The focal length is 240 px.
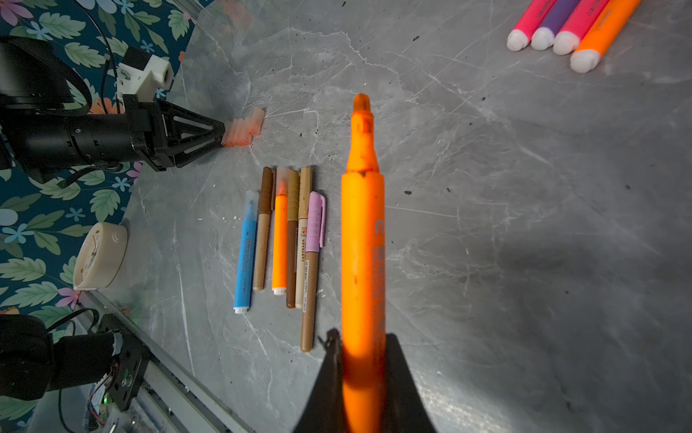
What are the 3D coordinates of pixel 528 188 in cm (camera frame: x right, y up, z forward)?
(11.4, 1.4, 16.2)

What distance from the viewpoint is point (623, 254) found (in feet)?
0.431

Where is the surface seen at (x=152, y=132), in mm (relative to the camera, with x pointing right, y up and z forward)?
(-254, 90, 301)

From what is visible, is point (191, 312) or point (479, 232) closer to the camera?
point (479, 232)

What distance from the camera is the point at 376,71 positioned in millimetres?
259

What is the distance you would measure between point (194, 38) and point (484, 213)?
0.800 metres

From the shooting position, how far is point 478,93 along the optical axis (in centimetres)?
19.5

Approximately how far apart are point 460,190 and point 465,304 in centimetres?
7.6

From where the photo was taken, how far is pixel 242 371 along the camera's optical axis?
0.249 m

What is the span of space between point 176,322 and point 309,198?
267 millimetres

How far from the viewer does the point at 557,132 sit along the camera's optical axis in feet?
0.527

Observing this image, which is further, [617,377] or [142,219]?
[142,219]

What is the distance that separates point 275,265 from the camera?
24.3 centimetres

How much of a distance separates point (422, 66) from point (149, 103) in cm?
33.0

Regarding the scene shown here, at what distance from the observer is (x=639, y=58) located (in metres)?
0.147

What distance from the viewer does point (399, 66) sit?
244mm

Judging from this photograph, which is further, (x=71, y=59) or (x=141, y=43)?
(x=141, y=43)
